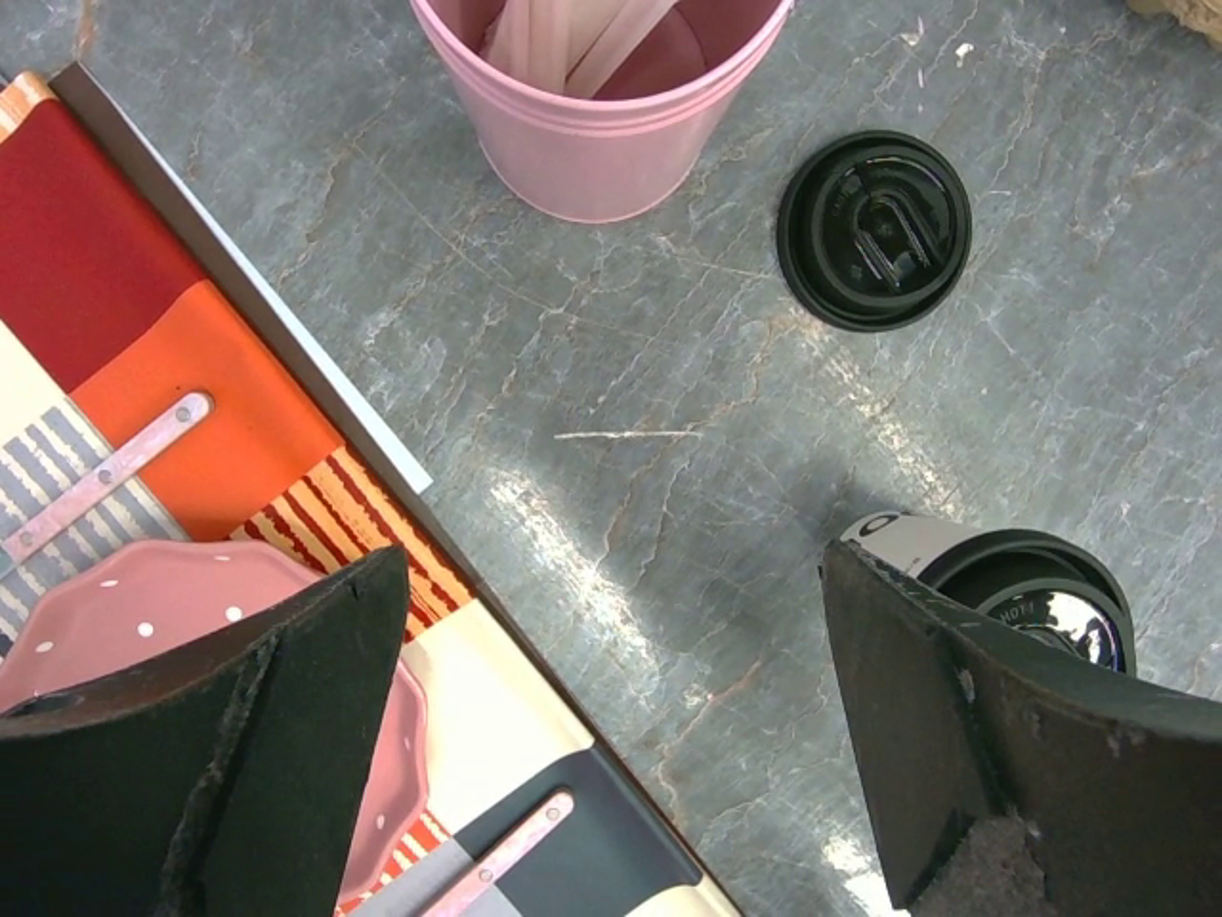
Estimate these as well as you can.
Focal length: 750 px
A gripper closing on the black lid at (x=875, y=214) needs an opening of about 8.4 cm.
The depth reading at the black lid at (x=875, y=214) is 32.8 cm.
